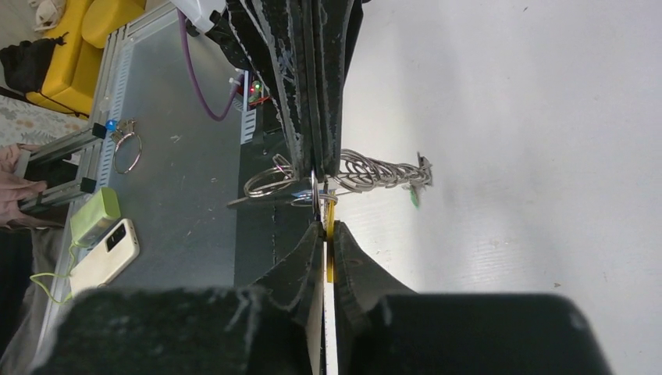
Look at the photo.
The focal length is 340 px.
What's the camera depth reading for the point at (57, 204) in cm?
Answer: around 72.0 centimeters
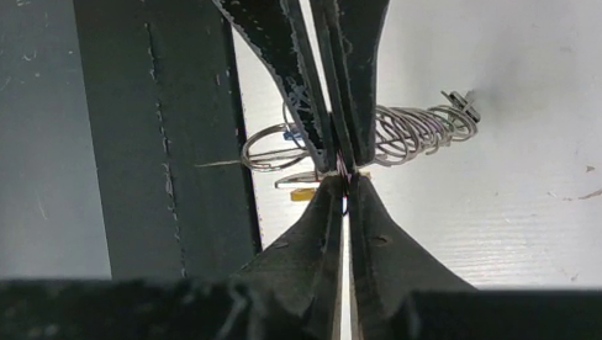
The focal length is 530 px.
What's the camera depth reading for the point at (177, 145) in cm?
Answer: around 42.2 centimeters
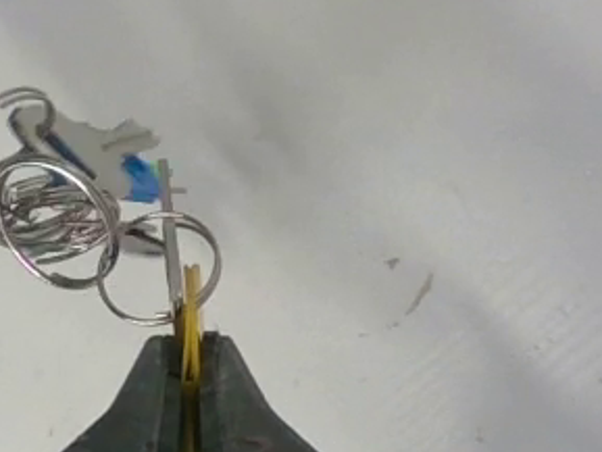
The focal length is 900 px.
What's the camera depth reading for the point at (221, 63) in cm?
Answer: around 39.4 centimeters
